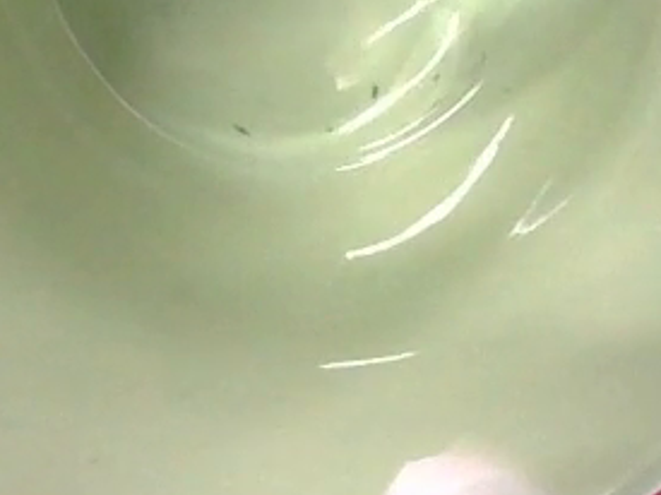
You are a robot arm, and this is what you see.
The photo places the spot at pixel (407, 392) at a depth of 11.3 cm.
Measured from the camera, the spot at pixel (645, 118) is 11.4 cm away.
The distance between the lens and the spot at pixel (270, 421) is 11.0 cm.
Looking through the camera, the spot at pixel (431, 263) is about 12.5 cm away.
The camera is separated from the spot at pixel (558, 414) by 10.6 cm.
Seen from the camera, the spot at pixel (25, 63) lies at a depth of 13.0 cm.
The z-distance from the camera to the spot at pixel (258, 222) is 13.3 cm.
